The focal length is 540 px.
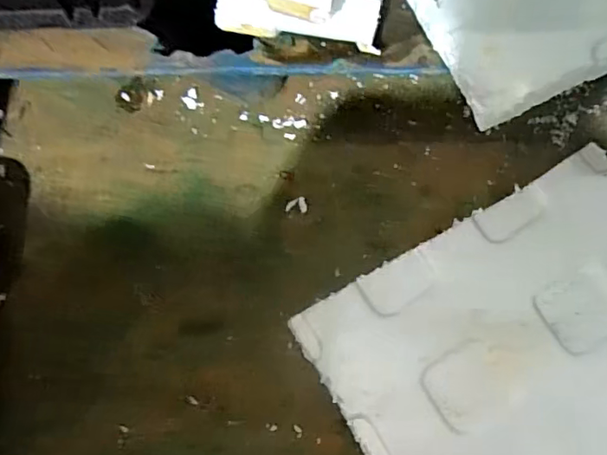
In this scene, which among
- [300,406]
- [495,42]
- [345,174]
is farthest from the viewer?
[345,174]

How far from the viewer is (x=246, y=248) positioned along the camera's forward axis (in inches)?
22.07

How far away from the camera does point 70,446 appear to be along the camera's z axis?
540mm

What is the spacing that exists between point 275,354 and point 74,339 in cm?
19.7

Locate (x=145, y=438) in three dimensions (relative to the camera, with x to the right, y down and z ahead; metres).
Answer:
(-0.146, 0.202, 0.529)

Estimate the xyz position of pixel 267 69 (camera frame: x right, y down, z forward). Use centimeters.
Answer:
(-2.4, -12.2, 45.3)

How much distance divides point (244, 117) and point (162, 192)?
0.114m

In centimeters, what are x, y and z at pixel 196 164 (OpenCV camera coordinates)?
(-10.4, -6.2, 58.9)

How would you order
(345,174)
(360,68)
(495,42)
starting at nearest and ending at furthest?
(495,42), (360,68), (345,174)

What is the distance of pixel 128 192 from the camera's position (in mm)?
593

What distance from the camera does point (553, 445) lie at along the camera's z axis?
1.413ft

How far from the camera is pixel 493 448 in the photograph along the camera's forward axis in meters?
0.438

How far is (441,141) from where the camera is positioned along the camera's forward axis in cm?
54.9

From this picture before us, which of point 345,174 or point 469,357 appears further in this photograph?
point 345,174

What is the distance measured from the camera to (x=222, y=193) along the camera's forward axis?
0.578 m

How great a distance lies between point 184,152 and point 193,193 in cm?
4.4

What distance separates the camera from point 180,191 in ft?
1.920

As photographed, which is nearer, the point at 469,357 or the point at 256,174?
the point at 469,357

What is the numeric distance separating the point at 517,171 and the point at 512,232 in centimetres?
9.4

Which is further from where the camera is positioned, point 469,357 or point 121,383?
point 121,383

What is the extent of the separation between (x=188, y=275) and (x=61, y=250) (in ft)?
0.415

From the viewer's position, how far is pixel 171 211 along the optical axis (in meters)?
0.580

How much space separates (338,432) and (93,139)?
0.389m
